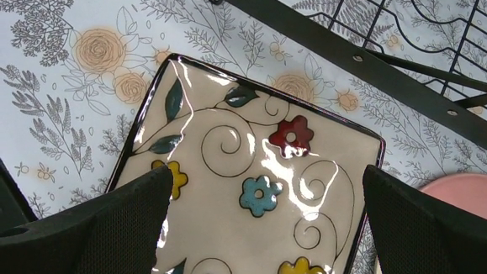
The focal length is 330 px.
Is the end effector offset to the left relative to the rack @ (339, 25)?
Answer: Yes.
The plate @ (264, 223) is the destination. Which way should the rack @ (339, 25) be pushed: left or right?
Answer: Left.
Tell me if the rack @ (339, 25) is up or down from the plate @ (264, 223) in this photo.
Answer: Up.
